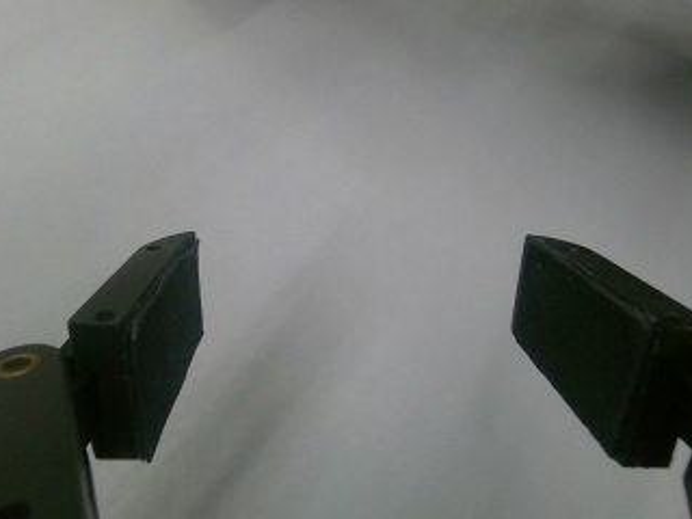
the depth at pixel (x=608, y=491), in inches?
Roughly 6 inches.
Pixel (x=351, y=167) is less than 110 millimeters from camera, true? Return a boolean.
False
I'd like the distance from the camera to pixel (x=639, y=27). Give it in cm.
Roughly 30 centimeters.
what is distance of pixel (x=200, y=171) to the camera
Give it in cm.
Roughly 18 centimeters.
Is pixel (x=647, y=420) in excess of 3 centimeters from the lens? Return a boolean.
True
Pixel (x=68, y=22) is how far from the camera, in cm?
Roughly 20 centimeters.
